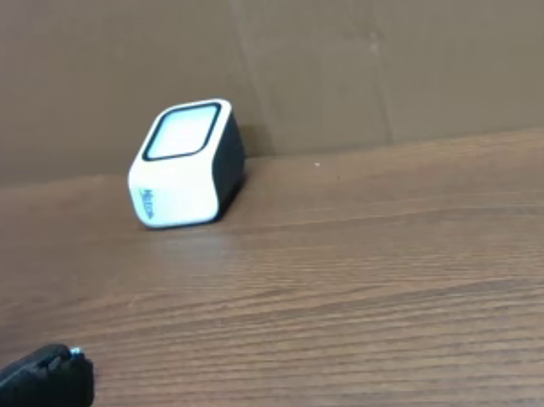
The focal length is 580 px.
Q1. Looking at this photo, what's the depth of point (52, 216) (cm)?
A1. Point (52, 216) sits about 73.3 cm away.

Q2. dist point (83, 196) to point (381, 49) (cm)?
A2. Straight line: 40.8 cm.

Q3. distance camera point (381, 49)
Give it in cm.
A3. Roughly 59.4 cm.

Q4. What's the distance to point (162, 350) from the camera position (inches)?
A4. Roughly 17.2 in from the viewpoint.

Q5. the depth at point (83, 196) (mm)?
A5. Its depth is about 767 mm.

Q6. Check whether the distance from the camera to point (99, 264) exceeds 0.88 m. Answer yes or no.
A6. No.

